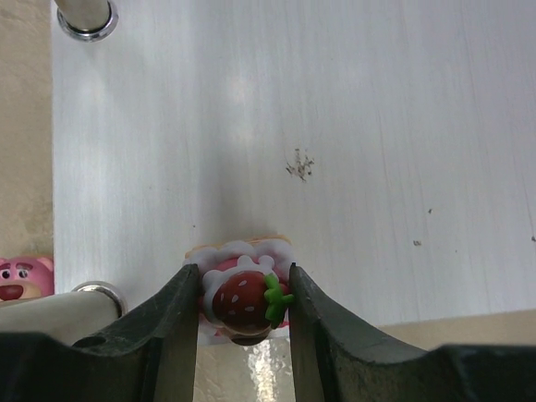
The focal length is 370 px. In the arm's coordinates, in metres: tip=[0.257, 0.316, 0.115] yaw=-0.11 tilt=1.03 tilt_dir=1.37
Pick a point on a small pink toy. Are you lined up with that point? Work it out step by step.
Small pink toy: pixel (19, 277)
Going straight down, the gripper lands at: (244, 271)
Error right in the picture: about -0.117 m
Error up in the picture: about -0.003 m
Picture right, in the arm's axes = (cos(yaw), sin(yaw)) = (cos(-0.11), sin(-0.11)) = (0.994, -0.110)
Picture up, in the arm's axes = (-sin(yaw), cos(yaw)) = (0.110, 0.994)
Move = error right * picture right + error up * picture up = -0.117 * (0.994, -0.110) + (-0.003) * (0.110, 0.994) = (-0.117, 0.010) m
New position = tip + move = (0.257, 0.316) + (-0.117, 0.010) = (0.140, 0.326) m
Distance to move = sqrt((-0.117)^2 + 0.010^2) = 0.117 m
Lined up (within 0.02 m)? 0.117 >= 0.02, so no
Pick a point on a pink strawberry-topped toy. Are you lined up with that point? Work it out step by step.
Pink strawberry-topped toy: pixel (245, 299)
Going straight down, the gripper lands at: (244, 271)
Error right in the picture: about -0.003 m
Error up in the picture: about -0.010 m
Picture right, in the arm's axes = (cos(yaw), sin(yaw)) = (cos(-0.11), sin(-0.11)) = (0.994, -0.110)
Picture up, in the arm's axes = (-sin(yaw), cos(yaw)) = (0.110, 0.994)
Move = error right * picture right + error up * picture up = -0.003 * (0.994, -0.110) + (-0.010) * (0.110, 0.994) = (-0.004, -0.010) m
New position = tip + move = (0.257, 0.316) + (-0.004, -0.010) = (0.253, 0.306) m
Distance to move = sqrt((-0.004)^2 + (-0.010)^2) = 0.011 m
Lined up (within 0.02 m)? 0.011 < 0.02, so yes
